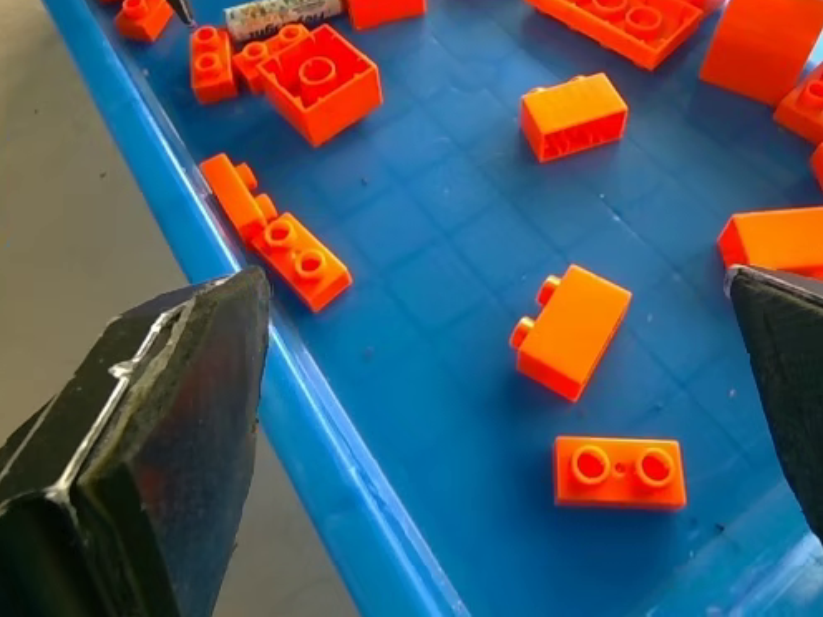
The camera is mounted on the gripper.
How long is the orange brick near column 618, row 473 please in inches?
roughly 1.2 in
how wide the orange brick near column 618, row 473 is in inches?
roughly 0.6 in
